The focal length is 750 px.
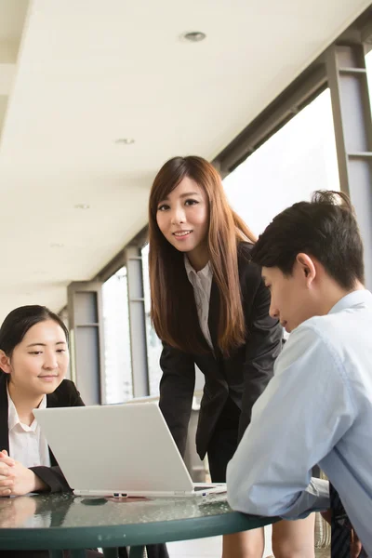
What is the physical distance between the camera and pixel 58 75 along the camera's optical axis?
5160mm

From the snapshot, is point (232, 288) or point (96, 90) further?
point (96, 90)

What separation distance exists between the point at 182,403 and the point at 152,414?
30.7 inches

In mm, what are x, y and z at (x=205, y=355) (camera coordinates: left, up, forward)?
(-55, -211, 2070)

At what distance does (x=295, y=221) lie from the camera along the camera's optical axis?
1.28m

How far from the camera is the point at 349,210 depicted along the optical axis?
4.30ft

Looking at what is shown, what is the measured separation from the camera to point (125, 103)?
18.8 feet

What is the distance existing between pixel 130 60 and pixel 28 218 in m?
4.22

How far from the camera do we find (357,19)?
4711 millimetres

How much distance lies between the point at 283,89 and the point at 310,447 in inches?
193

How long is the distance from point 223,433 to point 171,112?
4.26 meters

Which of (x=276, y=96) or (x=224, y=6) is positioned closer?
(x=224, y=6)

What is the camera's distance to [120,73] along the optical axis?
519cm

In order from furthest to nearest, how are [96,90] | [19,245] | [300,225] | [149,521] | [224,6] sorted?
1. [19,245]
2. [96,90]
3. [224,6]
4. [300,225]
5. [149,521]

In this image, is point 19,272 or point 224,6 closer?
point 224,6

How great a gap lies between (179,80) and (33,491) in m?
4.24

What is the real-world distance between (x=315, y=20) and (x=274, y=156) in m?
1.73

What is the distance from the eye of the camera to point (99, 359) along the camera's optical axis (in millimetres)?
13094

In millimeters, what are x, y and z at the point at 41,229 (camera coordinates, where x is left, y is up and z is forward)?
(1809, 623, 9438)

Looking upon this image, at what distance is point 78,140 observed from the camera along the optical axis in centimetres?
648

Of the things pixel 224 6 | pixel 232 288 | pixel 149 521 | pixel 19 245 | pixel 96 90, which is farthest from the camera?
pixel 19 245

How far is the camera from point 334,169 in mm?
5230

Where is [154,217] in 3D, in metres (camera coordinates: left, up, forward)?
(0.09, 0.18, 2.15)
